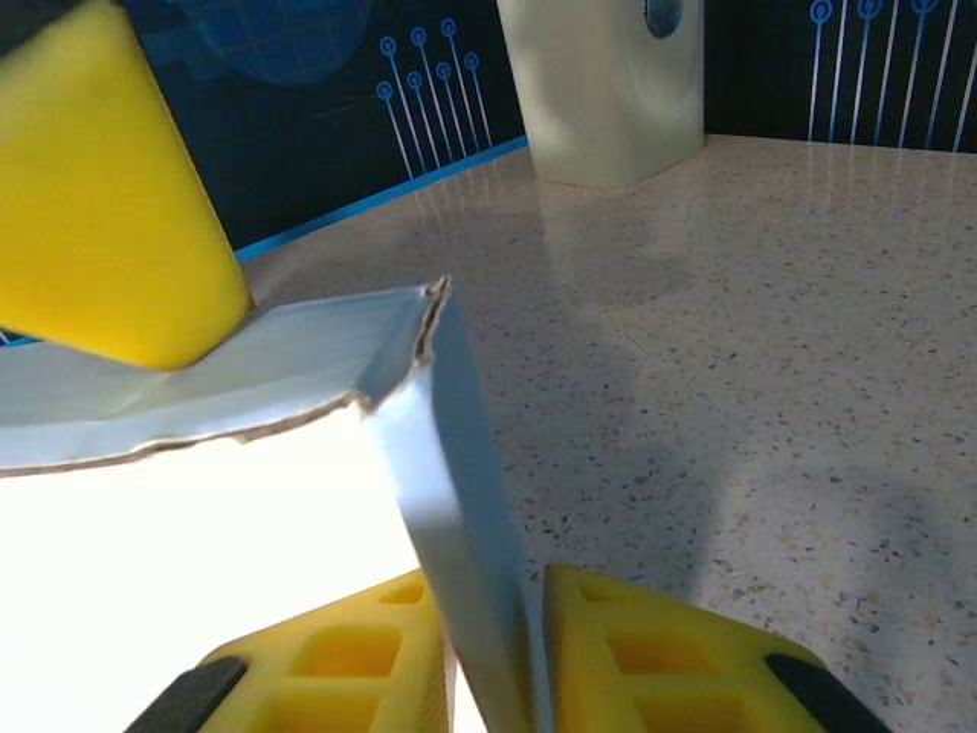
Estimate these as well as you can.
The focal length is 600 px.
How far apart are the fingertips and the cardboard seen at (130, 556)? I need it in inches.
roughly 2.7 inches
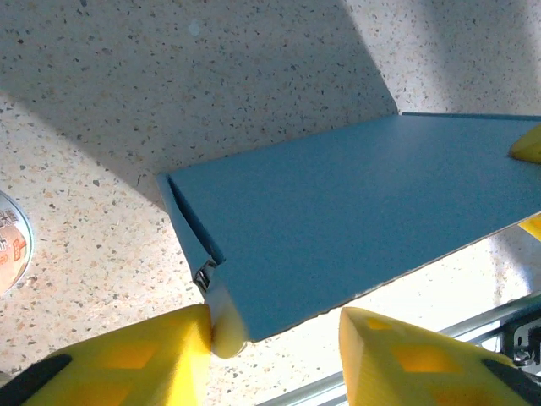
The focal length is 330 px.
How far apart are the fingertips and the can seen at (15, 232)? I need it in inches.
roughly 6.2 inches
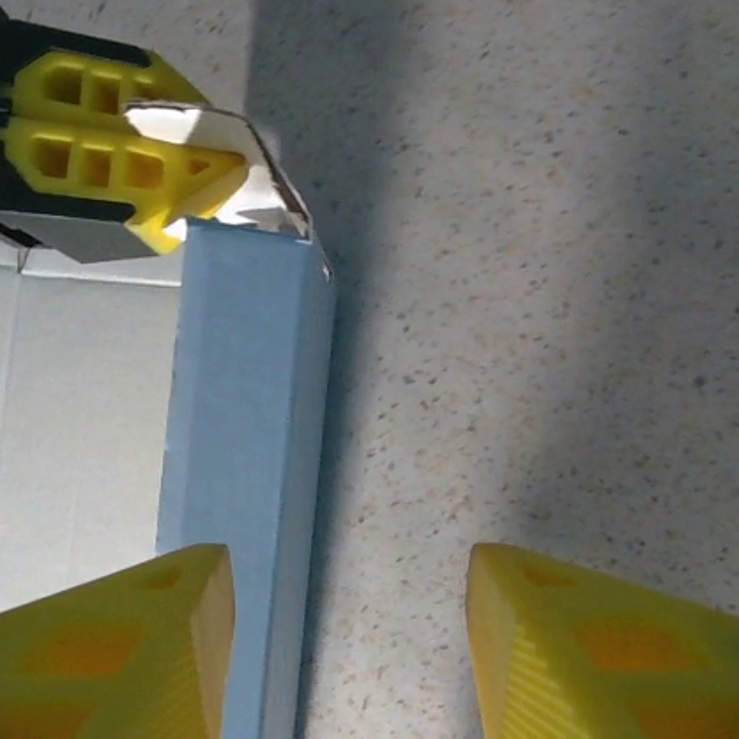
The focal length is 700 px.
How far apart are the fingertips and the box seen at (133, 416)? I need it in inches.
roughly 9.5 inches
